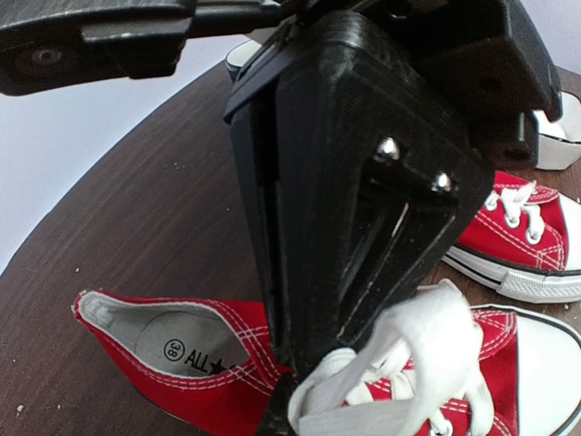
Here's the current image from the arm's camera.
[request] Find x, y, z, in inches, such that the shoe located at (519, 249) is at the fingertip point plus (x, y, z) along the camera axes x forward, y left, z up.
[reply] (1.6, -4.6, 1.6)
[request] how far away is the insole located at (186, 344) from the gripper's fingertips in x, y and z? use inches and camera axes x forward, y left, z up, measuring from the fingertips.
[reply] (2.4, 2.5, -0.5)
